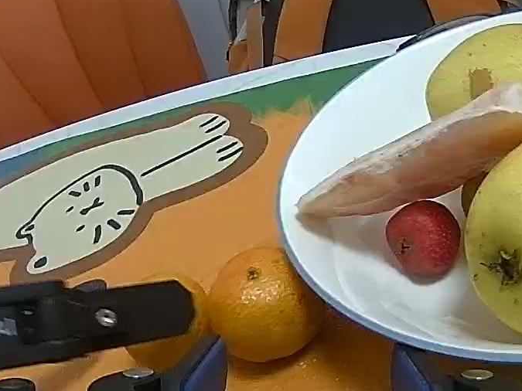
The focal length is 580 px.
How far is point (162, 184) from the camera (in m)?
0.357
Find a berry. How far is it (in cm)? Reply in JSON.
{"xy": [422, 239], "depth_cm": 19.3}
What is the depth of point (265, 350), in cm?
19.7
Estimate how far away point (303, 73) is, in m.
0.409
